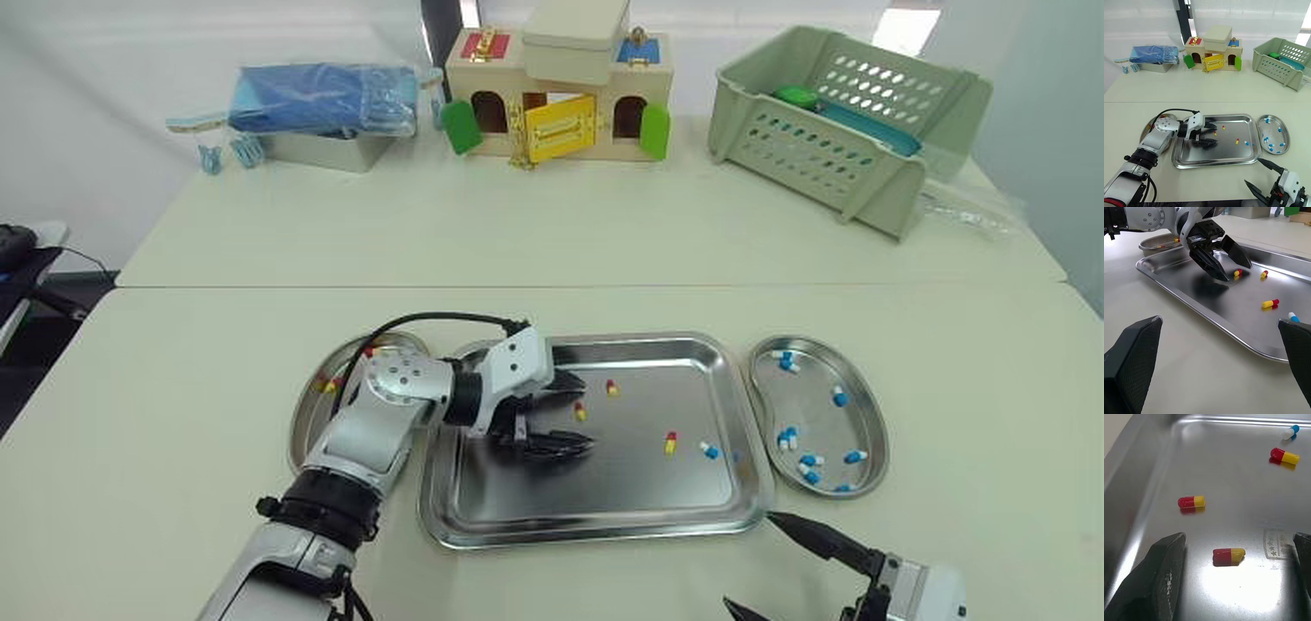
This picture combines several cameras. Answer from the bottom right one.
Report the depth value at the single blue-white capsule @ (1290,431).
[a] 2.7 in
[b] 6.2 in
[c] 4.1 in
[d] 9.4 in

[b] 6.2 in

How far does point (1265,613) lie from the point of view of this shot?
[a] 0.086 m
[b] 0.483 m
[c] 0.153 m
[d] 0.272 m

[a] 0.086 m

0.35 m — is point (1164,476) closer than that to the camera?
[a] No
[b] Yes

[b] Yes

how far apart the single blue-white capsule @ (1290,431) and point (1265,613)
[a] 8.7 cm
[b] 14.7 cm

[b] 14.7 cm

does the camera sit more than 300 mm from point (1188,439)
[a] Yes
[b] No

[b] No

